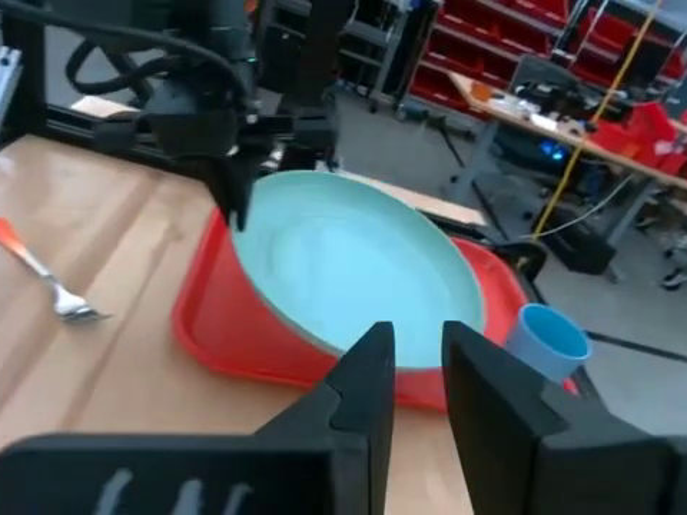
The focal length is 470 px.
Query: How far is pixel x=637, y=301 from where the picture was taken (metres)? Return JSON.
Result: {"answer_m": 2.774}
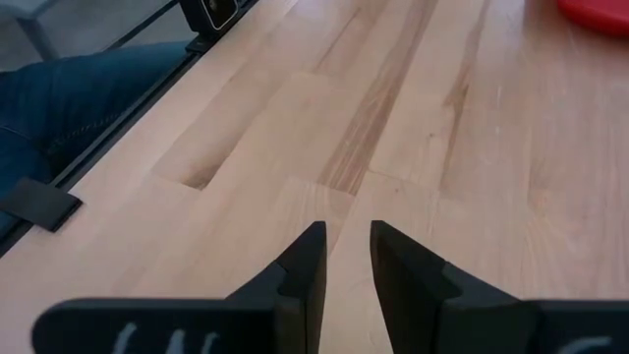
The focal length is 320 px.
Query: How far is pixel x=62, y=60 from where the picture was taken (metres)? Return JSON.
Result: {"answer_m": 0.643}
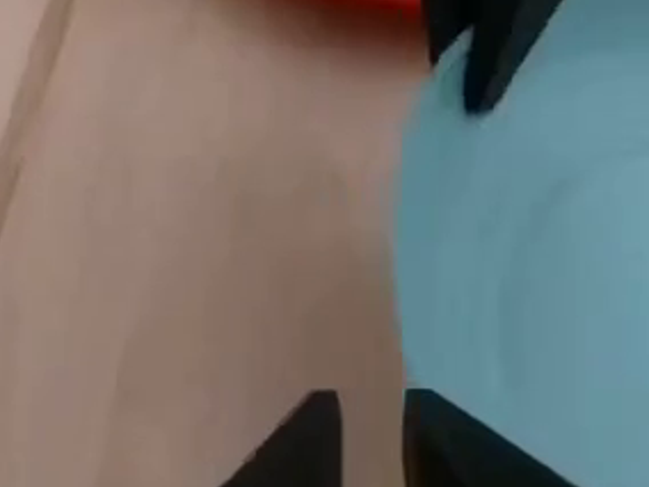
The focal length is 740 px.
Query: How far is pixel x=638, y=1 from where the picture was taken (metres)? Return JSON.
Result: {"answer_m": 0.199}
